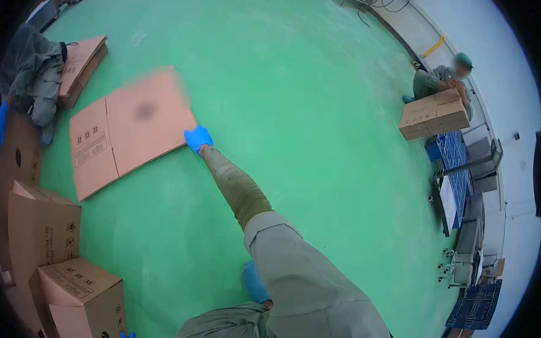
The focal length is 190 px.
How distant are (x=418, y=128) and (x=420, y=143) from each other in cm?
41.7

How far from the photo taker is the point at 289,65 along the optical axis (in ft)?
3.850

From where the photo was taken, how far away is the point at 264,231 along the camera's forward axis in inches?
11.74

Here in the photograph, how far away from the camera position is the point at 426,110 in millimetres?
995

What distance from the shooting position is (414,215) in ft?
3.249

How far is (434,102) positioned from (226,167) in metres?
1.643

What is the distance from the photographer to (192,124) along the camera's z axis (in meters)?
0.657

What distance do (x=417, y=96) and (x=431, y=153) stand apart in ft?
1.896

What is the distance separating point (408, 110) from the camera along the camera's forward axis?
116.3 cm

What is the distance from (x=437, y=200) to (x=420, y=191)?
404 millimetres

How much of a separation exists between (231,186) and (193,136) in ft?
0.864

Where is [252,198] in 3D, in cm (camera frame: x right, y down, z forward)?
(-3.6, 5.8, 35.8)

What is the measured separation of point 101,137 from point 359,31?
2.494 m

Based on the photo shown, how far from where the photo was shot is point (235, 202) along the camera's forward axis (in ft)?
1.312

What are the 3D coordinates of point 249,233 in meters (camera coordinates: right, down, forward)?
(-0.036, 0.113, 0.313)

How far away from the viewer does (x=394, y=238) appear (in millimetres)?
896

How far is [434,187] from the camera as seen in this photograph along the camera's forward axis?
1180 mm

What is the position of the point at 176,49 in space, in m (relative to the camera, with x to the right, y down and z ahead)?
(-0.596, -0.775, 0.901)
